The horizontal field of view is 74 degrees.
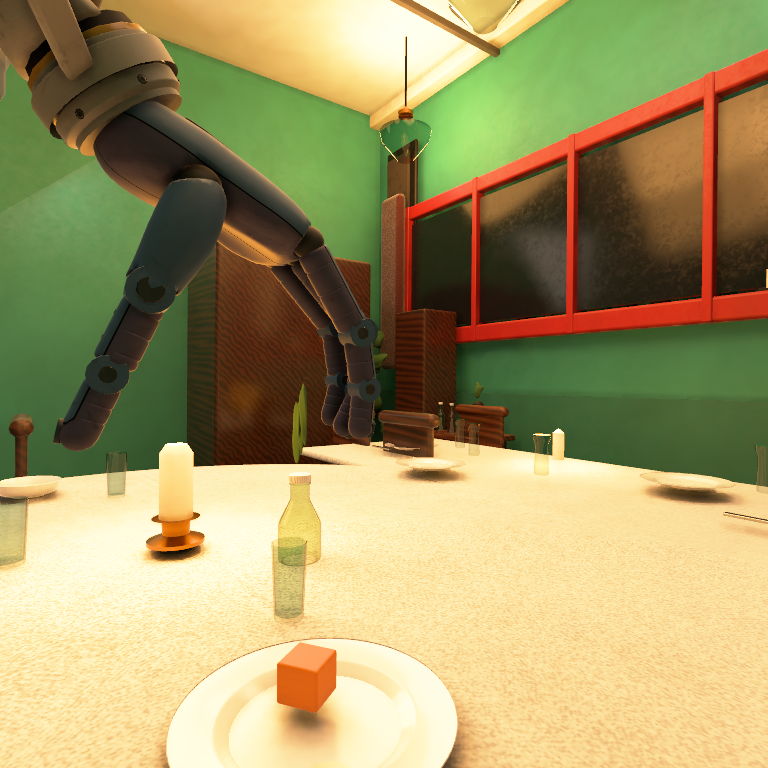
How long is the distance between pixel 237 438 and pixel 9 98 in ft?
9.10

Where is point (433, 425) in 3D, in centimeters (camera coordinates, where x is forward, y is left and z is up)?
(243.3, -23.7, -19.8)

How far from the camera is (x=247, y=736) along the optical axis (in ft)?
1.74

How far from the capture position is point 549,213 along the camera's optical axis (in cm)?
341.3

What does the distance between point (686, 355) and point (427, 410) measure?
69.77 inches

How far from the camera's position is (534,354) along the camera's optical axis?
3632 millimetres

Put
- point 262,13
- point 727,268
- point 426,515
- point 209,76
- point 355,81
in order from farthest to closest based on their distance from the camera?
point 355,81 > point 209,76 > point 262,13 > point 727,268 > point 426,515

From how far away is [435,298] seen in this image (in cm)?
435.6

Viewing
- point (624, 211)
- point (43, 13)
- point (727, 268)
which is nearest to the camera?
point (43, 13)

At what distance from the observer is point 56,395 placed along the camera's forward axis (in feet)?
11.88

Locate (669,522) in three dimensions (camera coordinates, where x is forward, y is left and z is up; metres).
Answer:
(1.377, -0.772, -0.375)

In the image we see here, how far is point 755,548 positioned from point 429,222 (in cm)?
374.2

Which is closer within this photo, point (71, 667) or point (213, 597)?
point (71, 667)

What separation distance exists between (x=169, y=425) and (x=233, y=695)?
3.81 meters

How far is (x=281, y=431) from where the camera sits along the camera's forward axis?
3671mm

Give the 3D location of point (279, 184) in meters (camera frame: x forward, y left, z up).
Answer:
(4.585, 0.941, 1.797)

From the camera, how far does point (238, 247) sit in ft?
0.93

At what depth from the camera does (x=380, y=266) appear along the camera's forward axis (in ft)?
17.08

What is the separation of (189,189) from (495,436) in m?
3.20

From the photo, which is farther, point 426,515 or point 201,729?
point 426,515

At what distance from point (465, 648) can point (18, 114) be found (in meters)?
4.40

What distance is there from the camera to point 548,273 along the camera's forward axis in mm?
3418

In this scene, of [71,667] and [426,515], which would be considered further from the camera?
[426,515]
